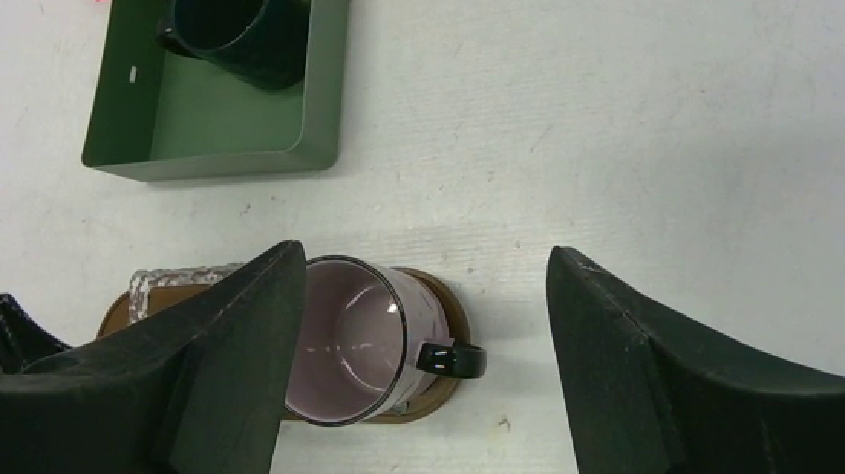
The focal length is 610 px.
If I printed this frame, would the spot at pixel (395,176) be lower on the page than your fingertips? Nope.
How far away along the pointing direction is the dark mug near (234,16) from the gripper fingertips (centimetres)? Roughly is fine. In the gripper's forward direction, the gap from the tips to the dark mug near (234,16) measures 35 cm.
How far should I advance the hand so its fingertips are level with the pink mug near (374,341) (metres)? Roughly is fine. The fingertips would draw level with the pink mug near (374,341) after a forward move of 0.10 m.
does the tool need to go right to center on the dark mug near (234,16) nope
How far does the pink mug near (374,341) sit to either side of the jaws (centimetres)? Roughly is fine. Seen from the wrist camera, the pink mug near (374,341) is offset from the fingertips by 4 cm to the left.
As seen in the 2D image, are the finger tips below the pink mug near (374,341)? Nope.
